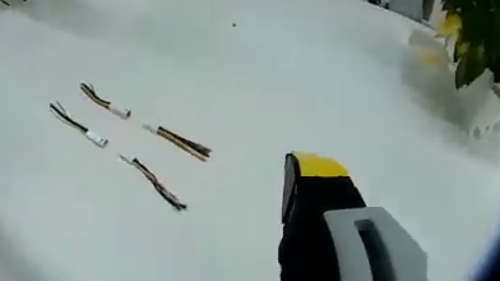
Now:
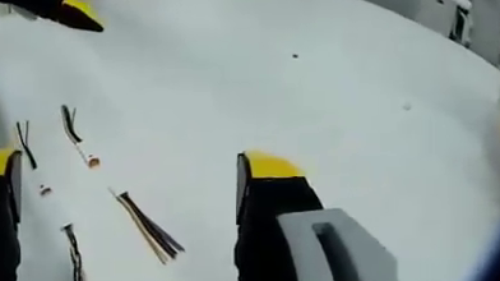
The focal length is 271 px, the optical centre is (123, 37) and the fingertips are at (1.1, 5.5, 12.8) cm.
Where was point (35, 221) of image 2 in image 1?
[107, 165]
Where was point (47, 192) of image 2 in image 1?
[106, 142]
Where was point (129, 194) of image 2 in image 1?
[162, 127]
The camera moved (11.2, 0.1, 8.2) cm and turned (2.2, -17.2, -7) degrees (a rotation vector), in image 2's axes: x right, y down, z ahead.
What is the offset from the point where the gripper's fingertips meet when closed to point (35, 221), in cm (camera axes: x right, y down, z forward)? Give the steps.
Same point in image 1: (107, 165)
Lens distortion: too large to triangulate
Depth by eye ≈ 16.5 cm
Right of the camera ≈ -6.8 cm
Down from the camera ≈ 14.2 cm
Offset = (right, down, depth) − fingertips = (-6.8, 14.2, 16.5) − (1.1, 5.5, 12.8) = (-7.9, 8.7, 3.7) cm
Is that point where the fingertips would close? no
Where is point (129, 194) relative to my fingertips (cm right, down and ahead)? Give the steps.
Same point in image 1: (162, 127)
Lens distortion: large, but it mostly cancels out here
Corrected for the turn = (162, 127) rotated by (-2.2, 17.2, 7) degrees = (239, 157)
Parallax in x = 239 − 129 = 110 px
Pixels from centre = 239 − 123 = 116 px
Depth = (focal length × move right − pixels from centre × move ahead) / parallax = (271 × 11.2 − 116 × 8.2) / 110 = (3035.2 − 951.2) / 110 = 2084 / 110 = 18.9 cm
Right of the camera ≈ 0.5 cm
Down from the camera ≈ 12.4 cm
Offset = (right, down, depth) − fingertips = (0.5, 12.4, 18.9) − (1.1, 5.5, 12.8) = (-0.6, 6.9, 6.1) cm
Is that point where the fingertips would close? no
